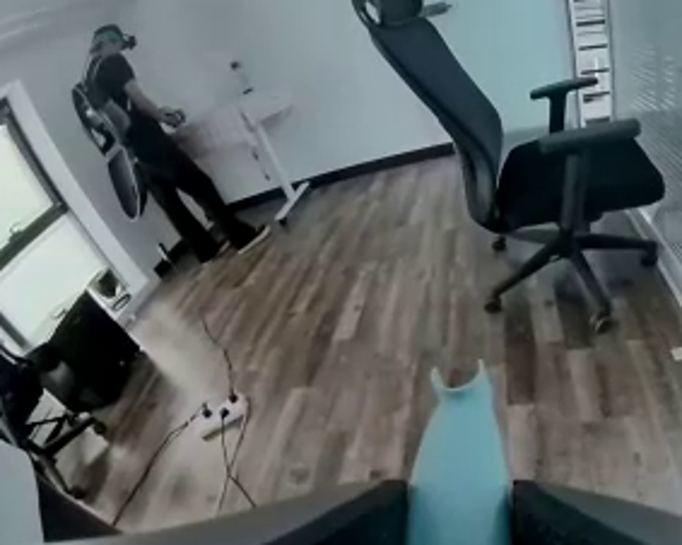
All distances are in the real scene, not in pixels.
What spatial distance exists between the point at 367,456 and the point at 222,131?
7.609 feet

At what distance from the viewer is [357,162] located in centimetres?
302.9

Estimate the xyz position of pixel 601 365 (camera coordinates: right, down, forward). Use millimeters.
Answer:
(755, 273, 854)

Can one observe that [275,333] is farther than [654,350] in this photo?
Yes

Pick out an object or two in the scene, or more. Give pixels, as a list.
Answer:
- handle (456, 452)

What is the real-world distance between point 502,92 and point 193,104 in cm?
251.0

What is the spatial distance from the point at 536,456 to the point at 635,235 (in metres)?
1.068

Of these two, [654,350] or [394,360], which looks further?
[394,360]

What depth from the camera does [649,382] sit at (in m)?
0.727

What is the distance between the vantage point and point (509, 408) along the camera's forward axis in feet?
2.996

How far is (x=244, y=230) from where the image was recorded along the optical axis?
9.372 ft

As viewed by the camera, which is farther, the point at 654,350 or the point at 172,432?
the point at 172,432

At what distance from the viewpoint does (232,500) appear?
3.678 ft

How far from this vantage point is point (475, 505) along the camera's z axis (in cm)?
8.1

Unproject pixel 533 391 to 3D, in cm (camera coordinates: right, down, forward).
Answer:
(54.8, 35.2, 91.2)

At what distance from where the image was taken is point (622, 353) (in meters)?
0.842

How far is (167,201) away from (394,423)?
2.395m

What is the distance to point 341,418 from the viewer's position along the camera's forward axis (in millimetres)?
1191
